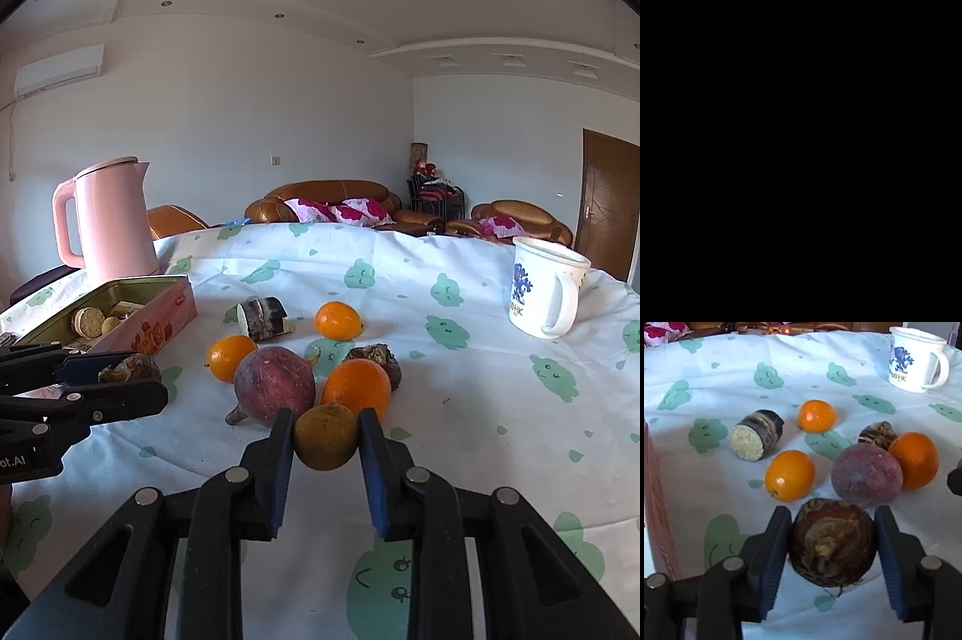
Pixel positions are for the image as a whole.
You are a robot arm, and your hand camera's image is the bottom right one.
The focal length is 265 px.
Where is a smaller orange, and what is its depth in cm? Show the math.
Position in the image: (790, 475)
Edges: (779, 500), (803, 452)
Apparent span = √((803 - 779)² + (500 - 452)²) = 54 px
Real span ≈ 4.0 cm
Depth = focal length · real span / apparent span = 265 · 4.0 / 54 = 19.6 cm
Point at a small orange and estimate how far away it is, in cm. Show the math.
Position in the image: (816, 416)
Edges: (798, 410), (835, 424)
Apparent span = √((835 - 798)² + (424 - 410)²) = 40 px
Real span ≈ 4.1 cm
Depth = focal length · real span / apparent span = 265 · 4.1 / 40 = 27.2 cm
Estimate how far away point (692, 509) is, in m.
0.176
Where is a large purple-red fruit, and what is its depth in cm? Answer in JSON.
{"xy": [866, 474], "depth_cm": 17.0}
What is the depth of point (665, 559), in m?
0.110
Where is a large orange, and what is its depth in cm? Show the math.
Position in the image: (914, 459)
Edges: (905, 432), (926, 485)
Apparent span = √((926 - 905)² + (485 - 432)²) = 57 px
Real span ≈ 4.7 cm
Depth = focal length · real span / apparent span = 265 · 4.7 / 57 = 21.9 cm
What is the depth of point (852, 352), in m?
0.465
